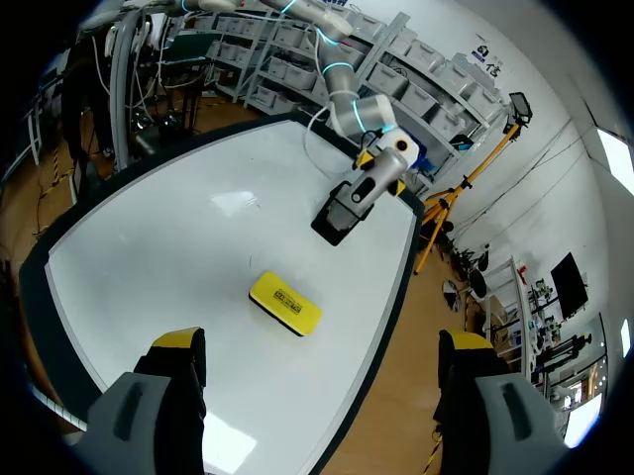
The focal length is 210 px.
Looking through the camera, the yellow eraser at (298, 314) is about 292 mm away.
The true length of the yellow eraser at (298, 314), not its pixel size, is 108 mm.
